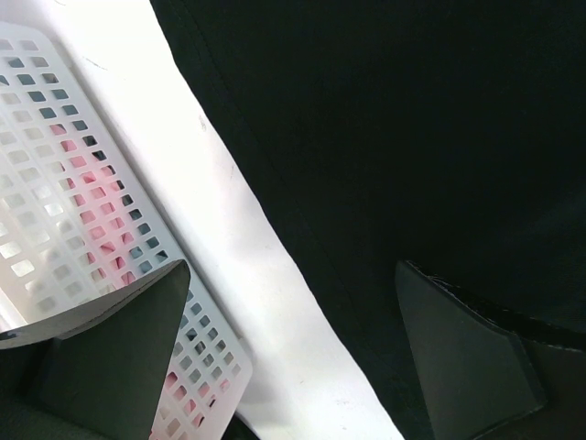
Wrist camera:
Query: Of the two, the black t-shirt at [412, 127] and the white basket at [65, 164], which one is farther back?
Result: That would be the white basket.
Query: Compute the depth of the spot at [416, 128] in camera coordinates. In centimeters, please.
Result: Roughly 12.0 cm from the viewpoint.
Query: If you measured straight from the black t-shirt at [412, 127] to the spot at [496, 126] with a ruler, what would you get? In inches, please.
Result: They're about 1.0 in apart.
